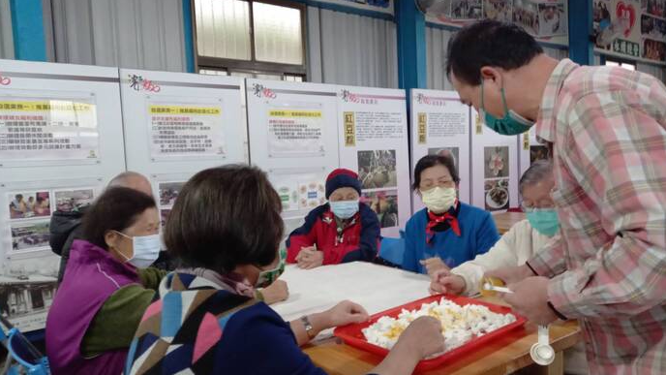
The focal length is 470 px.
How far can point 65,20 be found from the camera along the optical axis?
3.57 meters

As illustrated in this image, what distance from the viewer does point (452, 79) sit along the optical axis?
115 cm

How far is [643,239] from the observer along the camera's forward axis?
76 cm

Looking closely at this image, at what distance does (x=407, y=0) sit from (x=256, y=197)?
4799 mm

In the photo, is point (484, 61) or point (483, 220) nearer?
point (484, 61)

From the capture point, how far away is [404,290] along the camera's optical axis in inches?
74.2

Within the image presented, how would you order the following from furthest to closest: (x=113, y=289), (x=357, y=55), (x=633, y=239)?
(x=357, y=55), (x=113, y=289), (x=633, y=239)

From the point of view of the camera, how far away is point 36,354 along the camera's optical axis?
1.60 metres

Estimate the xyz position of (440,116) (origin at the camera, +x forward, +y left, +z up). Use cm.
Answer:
(476, -111, 72)

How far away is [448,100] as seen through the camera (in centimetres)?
481

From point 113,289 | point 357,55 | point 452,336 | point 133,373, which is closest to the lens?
point 133,373

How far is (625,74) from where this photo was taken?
0.86 m

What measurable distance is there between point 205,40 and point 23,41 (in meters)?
1.56

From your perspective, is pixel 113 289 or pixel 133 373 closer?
pixel 133 373

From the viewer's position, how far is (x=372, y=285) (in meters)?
1.98

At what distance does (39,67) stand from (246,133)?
135 centimetres

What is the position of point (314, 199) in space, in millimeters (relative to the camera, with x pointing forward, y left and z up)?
(3896, 158, -97)

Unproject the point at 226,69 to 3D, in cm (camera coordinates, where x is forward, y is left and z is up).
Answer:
(436, 100, 111)

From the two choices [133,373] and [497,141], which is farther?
[497,141]

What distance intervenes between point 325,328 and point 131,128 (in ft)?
7.19

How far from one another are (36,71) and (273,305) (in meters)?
2.04

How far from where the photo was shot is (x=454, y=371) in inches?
44.7

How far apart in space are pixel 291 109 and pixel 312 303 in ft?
7.38
